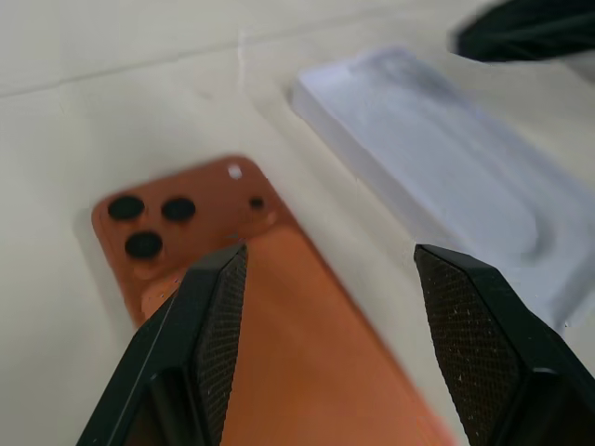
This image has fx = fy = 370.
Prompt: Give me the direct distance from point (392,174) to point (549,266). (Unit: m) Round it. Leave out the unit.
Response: 0.10

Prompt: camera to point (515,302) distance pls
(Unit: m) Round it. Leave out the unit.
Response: 0.07

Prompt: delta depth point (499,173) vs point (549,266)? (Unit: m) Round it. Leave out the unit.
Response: 0.03

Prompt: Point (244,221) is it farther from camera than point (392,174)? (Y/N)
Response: N

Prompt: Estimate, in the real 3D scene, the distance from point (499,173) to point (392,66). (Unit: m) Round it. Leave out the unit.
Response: 0.11

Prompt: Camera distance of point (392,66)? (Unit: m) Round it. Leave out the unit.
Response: 0.28

